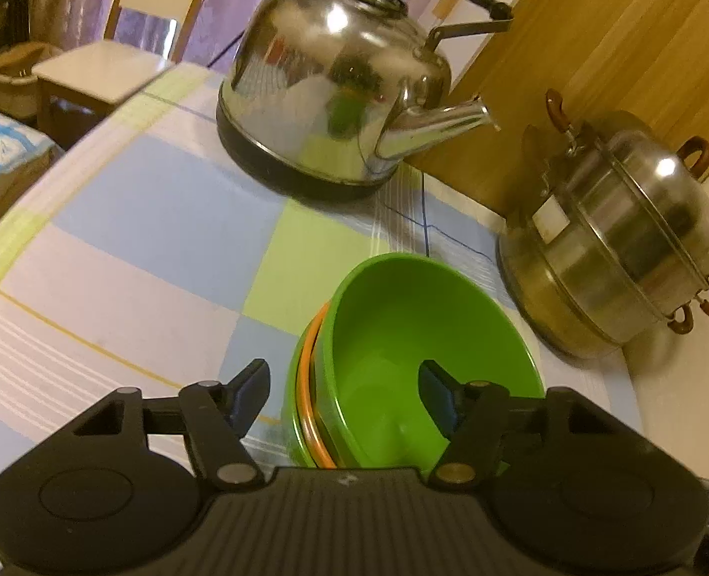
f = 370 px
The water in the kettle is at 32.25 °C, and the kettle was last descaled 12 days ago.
If you stretched a string from the steel kettle at column 335, row 84 straight to the stacked steamer pot at column 615, row 238, how long would it be (cm)? Reply in plain English.

Just about 32.7cm.

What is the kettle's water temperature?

32.25 °C

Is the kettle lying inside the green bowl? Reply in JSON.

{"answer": "no"}

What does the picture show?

A black gripper is in front of nested green and orange bowls on a checked tablecloth, with a metal kettle and a stacked metal pot behind.

Ranking the stacked steamer pot at column 615, row 238 and the steel kettle at column 335, row 84 by distance from the camera, which comes out farther? Reply in plain English.

The stacked steamer pot, it's more distant.

Is the surface at column 110, row 53 nearer to the camera than the surface at column 319, row 418, or the other way round? Reply in plain English.

It's the surface at column 319, row 418.

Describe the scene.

A green bowl, nested with an orange one, is tipped on its side on a table with a checked cloth in blue, green and pale tones. Behind it are a shiny metal kettle and a stacked metal pot with brown handles. A black gripper is in the foreground, and a light-coloured chair stands in the background.

